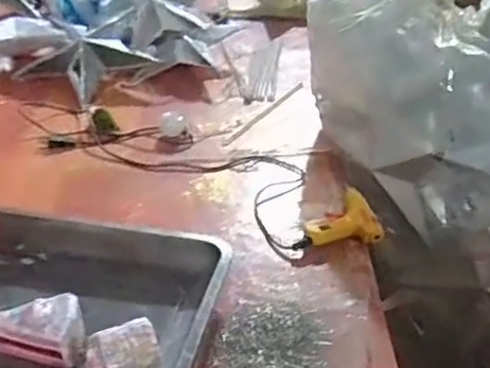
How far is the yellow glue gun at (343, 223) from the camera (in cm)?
84.0
